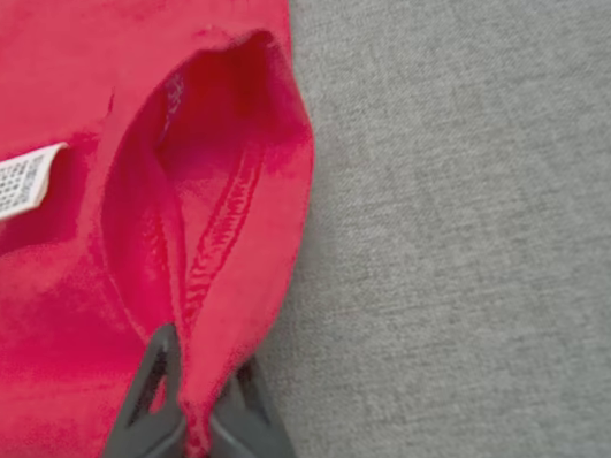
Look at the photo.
> What is the distance between the spot at (300,58) and the spot at (372,262), measured point to point? I need it in inches. No need to be exact.
3 inches
> Tell me the distance from the camera to the spot at (396,215). I need it in inches. No need to be exact.
5 inches
> Identify whichever of the spot at (300,58) and the spot at (552,145) lies farther from the camera.
the spot at (300,58)
> Distance of the spot at (552,145) relative to the spot at (609,77)? I need it in inches. No need to be exact.
1 inch
> Determine whether the spot at (262,196) is positioned farther from the camera than the spot at (403,29). Write 1 for yes and 0 for no.
0
> How long would a straight line from the spot at (262,196) to the spot at (403,29) be? I need it in inches. No need to be exact.
3 inches
